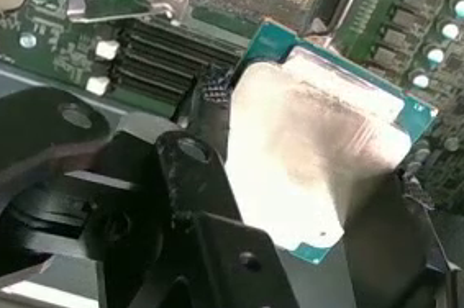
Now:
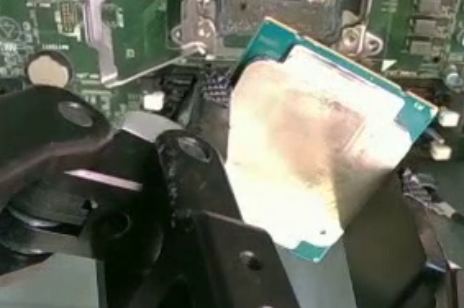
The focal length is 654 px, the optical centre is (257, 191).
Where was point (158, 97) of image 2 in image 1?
[112, 47]
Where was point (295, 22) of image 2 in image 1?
[268, 14]
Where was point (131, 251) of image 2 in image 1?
on the gripper
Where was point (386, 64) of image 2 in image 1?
hidden
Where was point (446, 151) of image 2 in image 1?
hidden
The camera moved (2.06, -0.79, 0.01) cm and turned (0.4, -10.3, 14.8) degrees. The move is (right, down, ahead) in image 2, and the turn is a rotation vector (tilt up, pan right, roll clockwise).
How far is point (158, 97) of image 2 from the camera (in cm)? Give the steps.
Match in image 1: (112, 47)
Lens distortion: small
With the camera's turn undone = (112, 47) rotated by (-0.4, 10.3, -14.8) degrees = (201, 81)
Shift in x = 201 - 158 = 43 px
Pixels from centre = 201 - 257 = -56 px
Depth = (focal length · move right - pixels from centre · move ahead) / shift = (654 · 2.06 - (-56) · 0.01) / 43 = (1347.24 - (-0.56)) / 43 = 1347.8 / 43 = 31.3 cm
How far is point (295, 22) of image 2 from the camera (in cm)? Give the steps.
Match in image 1: (268, 14)
Lens distortion: small
With the camera's turn undone = (268, 14) rotated by (-0.4, 10.3, -14.8) degrees = (340, 4)
Shift in x = 340 - 295 = 45 px
Pixels from centre = 340 - 257 = 83 px
Depth = (focal length · move right - pixels from centre · move ahead) / shift = (654 · 2.06 - 83 · 0.01) / 45 = (1347.24 - 0.83) / 45 = 1346.41 / 45 = 29.9 cm
